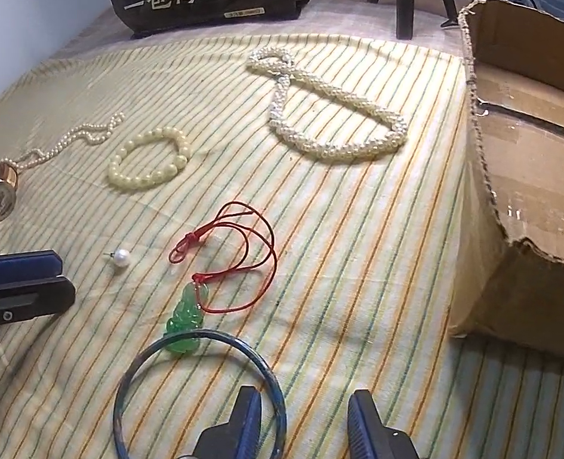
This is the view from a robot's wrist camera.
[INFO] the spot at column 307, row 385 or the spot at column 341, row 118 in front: spot at column 307, row 385
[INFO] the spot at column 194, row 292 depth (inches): 6.1
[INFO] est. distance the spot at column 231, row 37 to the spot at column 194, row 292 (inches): 11.0
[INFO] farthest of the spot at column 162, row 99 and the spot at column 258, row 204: spot at column 162, row 99
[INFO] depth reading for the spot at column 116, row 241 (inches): 7.3
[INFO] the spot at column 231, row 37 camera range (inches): 12.9
